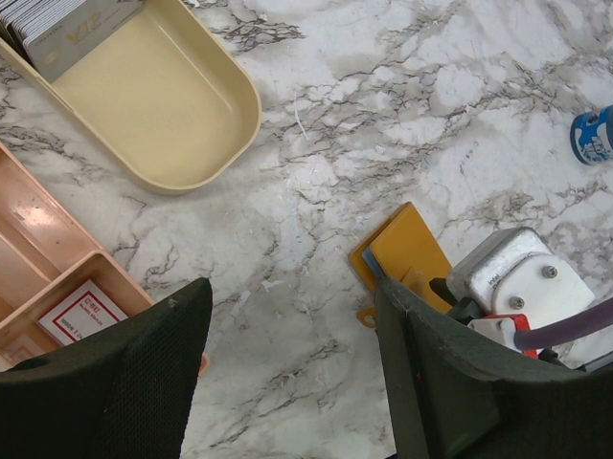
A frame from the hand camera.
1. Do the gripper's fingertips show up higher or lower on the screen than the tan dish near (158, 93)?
lower
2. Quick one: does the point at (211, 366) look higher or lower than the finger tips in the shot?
lower
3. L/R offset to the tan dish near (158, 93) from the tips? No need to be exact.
left: 10 centimeters
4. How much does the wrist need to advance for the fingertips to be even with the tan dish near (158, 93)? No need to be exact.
19 centimeters
